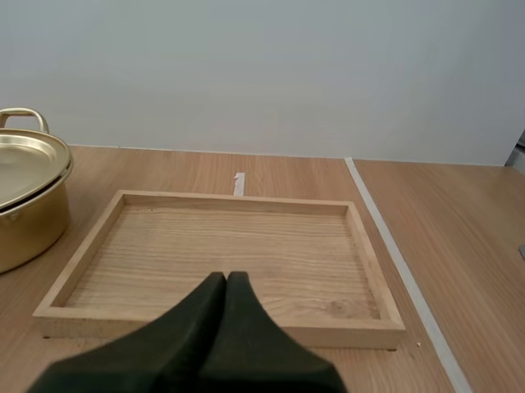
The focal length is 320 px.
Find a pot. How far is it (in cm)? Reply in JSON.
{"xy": [35, 159], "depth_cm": 30.1}
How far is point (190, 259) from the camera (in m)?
0.287
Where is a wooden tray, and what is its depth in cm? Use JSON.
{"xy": [153, 245], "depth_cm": 30.0}
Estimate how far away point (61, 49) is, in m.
0.398
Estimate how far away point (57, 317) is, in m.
0.215
